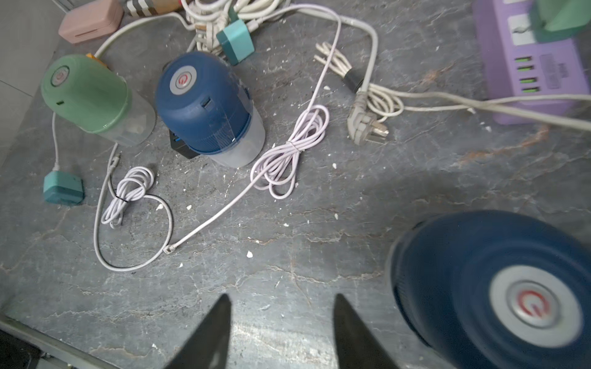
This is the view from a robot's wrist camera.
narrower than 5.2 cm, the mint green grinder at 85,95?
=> no
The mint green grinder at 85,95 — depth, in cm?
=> 25.5
